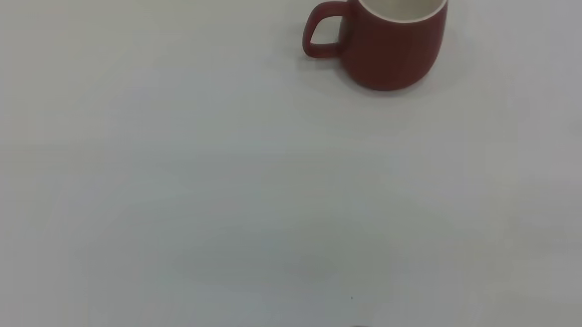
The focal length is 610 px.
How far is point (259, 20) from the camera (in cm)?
62.4
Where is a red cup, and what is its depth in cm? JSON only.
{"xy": [391, 32], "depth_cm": 50.5}
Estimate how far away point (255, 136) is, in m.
0.563
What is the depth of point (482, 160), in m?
0.550
